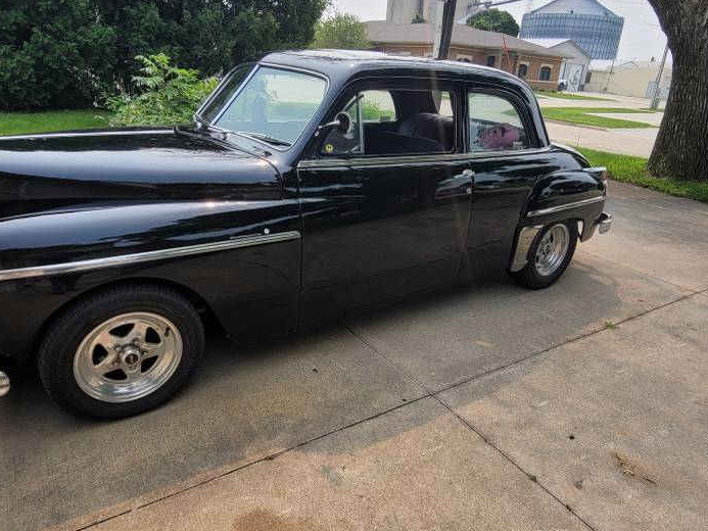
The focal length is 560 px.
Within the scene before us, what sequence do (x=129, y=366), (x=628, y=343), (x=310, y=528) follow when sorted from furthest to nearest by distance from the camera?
(x=628, y=343) → (x=129, y=366) → (x=310, y=528)

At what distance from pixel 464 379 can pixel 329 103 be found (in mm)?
1808

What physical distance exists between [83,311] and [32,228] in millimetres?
415

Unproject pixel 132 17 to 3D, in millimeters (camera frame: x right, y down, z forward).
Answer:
(-5611, -6273, 14232)

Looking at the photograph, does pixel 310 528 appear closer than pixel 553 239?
Yes

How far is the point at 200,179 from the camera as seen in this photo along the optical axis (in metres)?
2.89

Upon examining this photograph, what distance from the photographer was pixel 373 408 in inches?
119

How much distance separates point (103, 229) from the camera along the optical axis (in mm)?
2506

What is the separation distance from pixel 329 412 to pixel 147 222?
52.4 inches

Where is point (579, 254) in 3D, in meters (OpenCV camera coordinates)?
(2.36, -0.11, 5.84)

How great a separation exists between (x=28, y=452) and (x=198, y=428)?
74cm

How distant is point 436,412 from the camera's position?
3039mm

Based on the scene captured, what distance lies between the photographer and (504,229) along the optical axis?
4256mm

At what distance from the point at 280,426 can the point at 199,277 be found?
2.79ft

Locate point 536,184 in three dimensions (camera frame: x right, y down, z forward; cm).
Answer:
(142, -63, 432)

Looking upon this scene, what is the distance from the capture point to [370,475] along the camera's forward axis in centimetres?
256

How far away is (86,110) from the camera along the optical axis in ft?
47.2

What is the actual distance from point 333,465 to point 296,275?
106 cm

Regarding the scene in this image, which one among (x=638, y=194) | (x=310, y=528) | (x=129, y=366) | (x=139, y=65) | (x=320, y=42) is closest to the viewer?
(x=310, y=528)

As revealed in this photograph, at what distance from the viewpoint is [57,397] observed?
8.53 ft

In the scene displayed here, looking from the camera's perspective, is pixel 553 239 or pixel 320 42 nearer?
pixel 553 239

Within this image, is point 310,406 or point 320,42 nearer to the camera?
point 310,406

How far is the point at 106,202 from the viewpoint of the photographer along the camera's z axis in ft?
8.89
